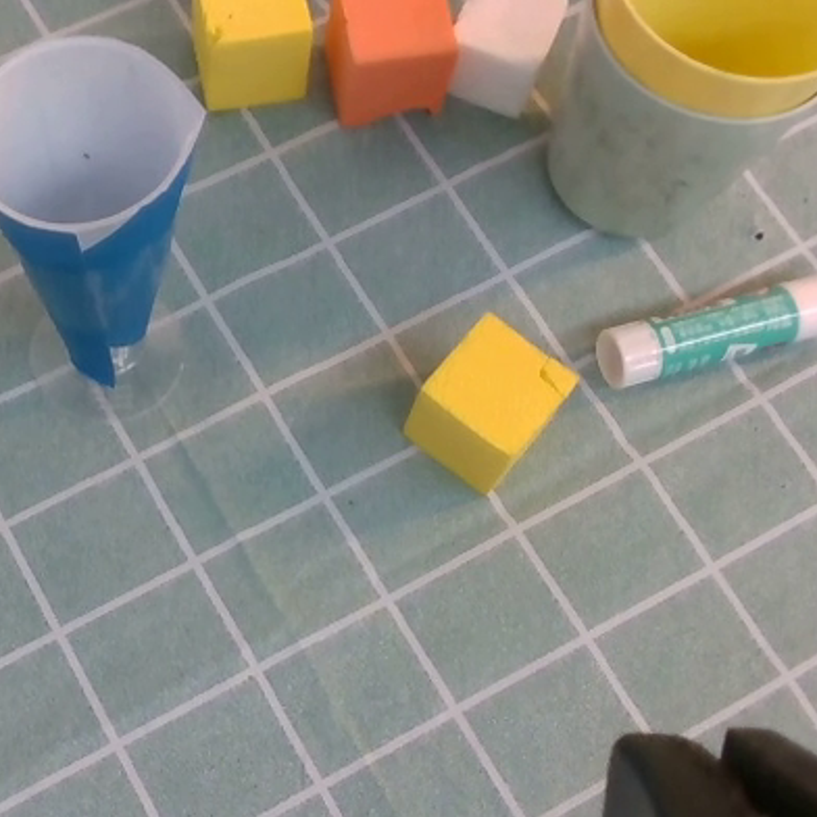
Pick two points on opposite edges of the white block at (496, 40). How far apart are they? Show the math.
Physical span: about 3.1 cm
Edge pixels: (457, 25), (542, 59)
Span in pixels = sqrt((542 - 457)^2 + (59 - 25)^2) = 92 px
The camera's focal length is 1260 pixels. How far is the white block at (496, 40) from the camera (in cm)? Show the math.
Depth = focal length * physical span / span in pixels = 1260 * 3.1 / 92 = 42.5 cm
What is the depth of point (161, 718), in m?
0.387
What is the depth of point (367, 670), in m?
0.392
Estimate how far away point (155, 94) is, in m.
0.324
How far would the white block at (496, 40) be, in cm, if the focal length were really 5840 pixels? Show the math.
Depth = focal length * physical span / span in pixels = 5840 * 3.1 / 92 = 196.8 cm
